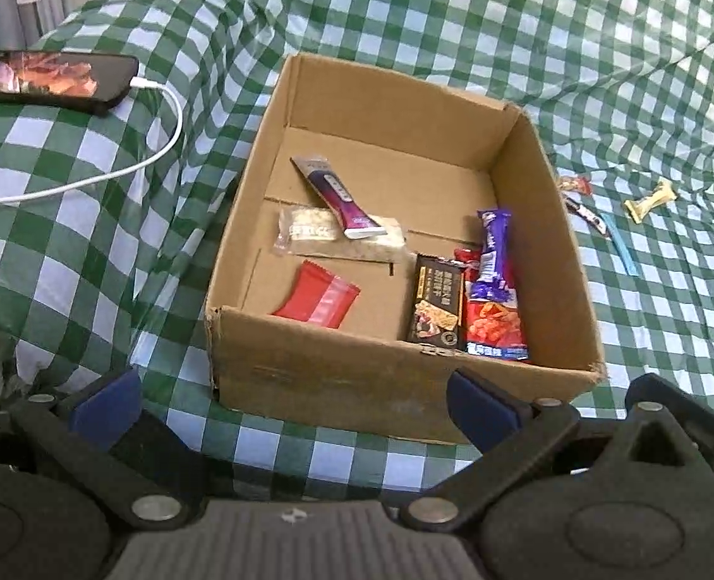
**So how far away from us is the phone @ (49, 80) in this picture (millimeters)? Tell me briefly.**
The phone @ (49, 80) has a depth from the camera of 288 mm.

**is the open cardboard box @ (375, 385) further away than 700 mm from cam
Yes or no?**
no

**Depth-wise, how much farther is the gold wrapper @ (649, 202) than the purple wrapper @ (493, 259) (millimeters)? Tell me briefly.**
Measured from the camera, the gold wrapper @ (649, 202) sits behind the purple wrapper @ (493, 259) by 183 mm.

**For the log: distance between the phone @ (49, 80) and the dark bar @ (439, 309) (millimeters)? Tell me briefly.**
The actual distance between the phone @ (49, 80) and the dark bar @ (439, 309) is close to 376 mm.

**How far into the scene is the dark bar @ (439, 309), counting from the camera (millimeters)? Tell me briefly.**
The range from the camera to the dark bar @ (439, 309) is 393 mm.

